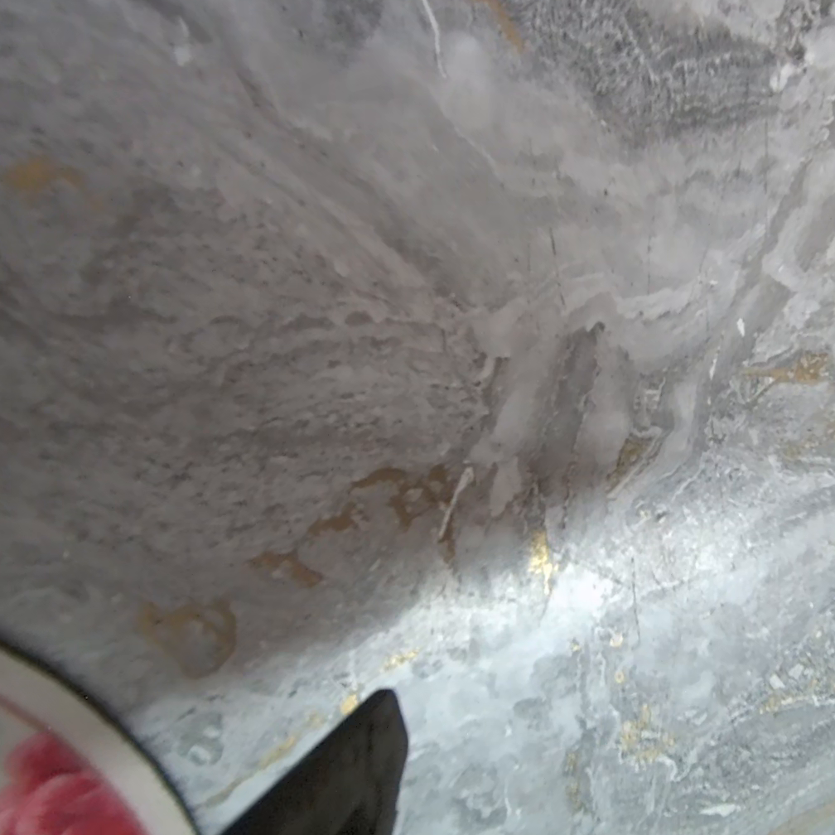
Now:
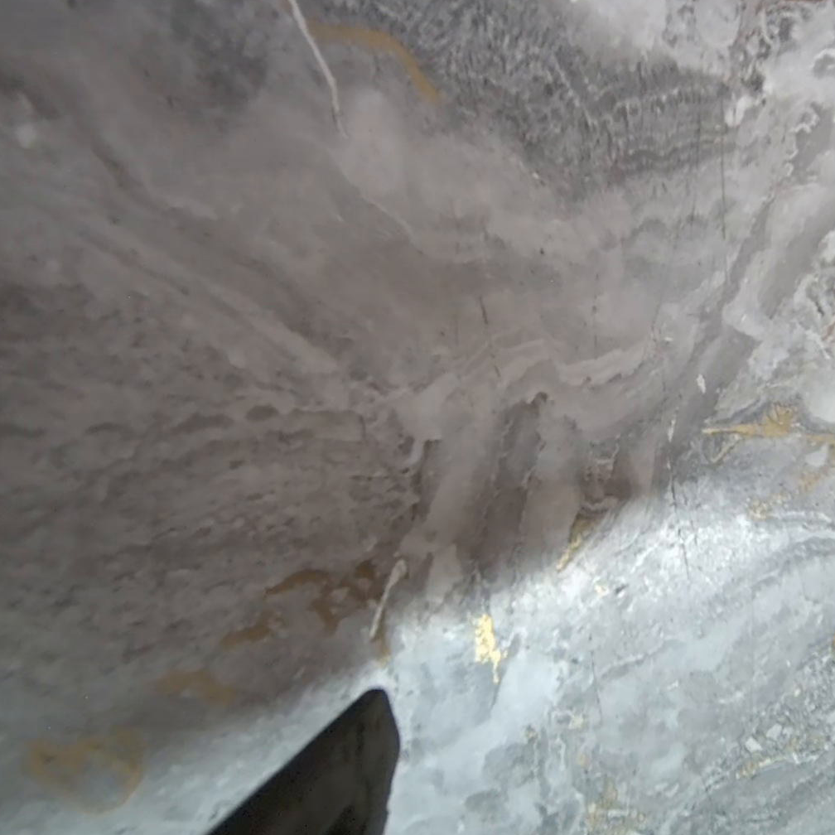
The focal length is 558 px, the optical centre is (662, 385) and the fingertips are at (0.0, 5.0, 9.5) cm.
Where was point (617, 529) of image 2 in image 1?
[661, 458]
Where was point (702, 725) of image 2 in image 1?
[730, 657]
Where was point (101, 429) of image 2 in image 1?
[223, 321]
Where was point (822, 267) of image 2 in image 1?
out of view
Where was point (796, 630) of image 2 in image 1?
[819, 573]
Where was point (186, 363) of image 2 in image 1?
[298, 267]
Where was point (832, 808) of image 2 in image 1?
out of view
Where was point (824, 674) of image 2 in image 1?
out of view
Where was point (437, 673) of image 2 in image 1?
[495, 579]
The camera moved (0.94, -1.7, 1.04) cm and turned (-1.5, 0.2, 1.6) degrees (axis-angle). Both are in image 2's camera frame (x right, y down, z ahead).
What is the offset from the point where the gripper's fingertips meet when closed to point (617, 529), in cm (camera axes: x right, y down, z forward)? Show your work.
In image 1: (661, 458)
Lens distortion: small
Corrected for the turn = (661, 458) rotated by (1.5, -0.2, -1.6) degrees = (661, 443)
Parallax in y = 443 - 529 = -86 px
Pixels from centre = 443 - 385 = 58 px
Depth = (focal length · move down - pixels from centre · move ahead) / parallax = (558 · (-1.7) - 58 · 1.04) / (-86) = (-948.6 - 60.32) / (-86) = -1008.92 / (-86) = 11.7 cm
Right of the camera ≈ -0.9 cm
Down from the camera ≈ 2.8 cm
Offset = (right, down, depth) - fingertips = (-0.9, 2.8, 11.7) - (0.0, 5.0, 9.5) = (-0.9, -2.2, 2.2) cm
Between the fingers? no
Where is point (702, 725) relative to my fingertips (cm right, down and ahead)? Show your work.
In image 1: (730, 657)
Lens distortion: small
Corrected for the turn = (730, 657) rotated by (1.5, -0.2, -1.6) degrees = (734, 637)
Parallax in y = 637 - 725 = -88 px
Pixels from centre = 637 - 385 = 252 px
Depth = (focal length · move down - pixels from centre · move ahead) / parallax = (558 · (-1.7) - 252 · 1.04) / (-88) = (-948.6 - 262.08) / (-88) = -1210.68 / (-88) = 13.8 cm
Right of the camera ≈ 1.0 cm
Down from the camera ≈ 7.9 cm
Offset = (right, down, depth) - fingertips = (1.0, 7.9, 13.8) - (0.0, 5.0, 9.5) = (1.0, 2.9, 4.3) cm
Between the fingers? no
